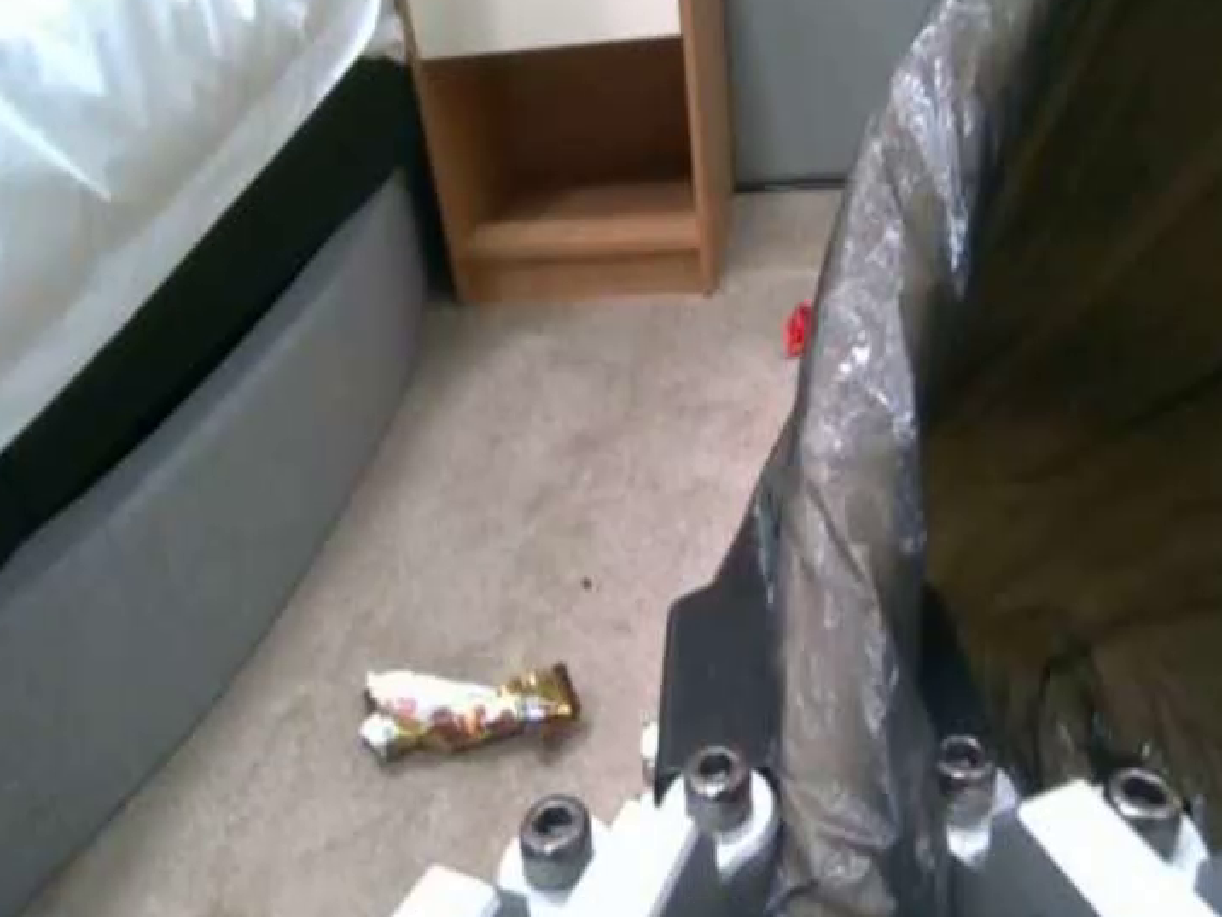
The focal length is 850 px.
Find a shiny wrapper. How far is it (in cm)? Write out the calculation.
Position in the image: (424, 711)
Opposite edges: (370, 717), (580, 708)
Size in the image = √((580 - 370)² + (717 - 708)²) = 210 px
Real size ≈ 18.0 cm
Depth = focal length · real size / size in the image = 850 · 18.0 / 210 = 72.9 cm
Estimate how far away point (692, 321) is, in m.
1.240
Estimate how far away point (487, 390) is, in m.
1.154
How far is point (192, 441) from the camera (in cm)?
76.6
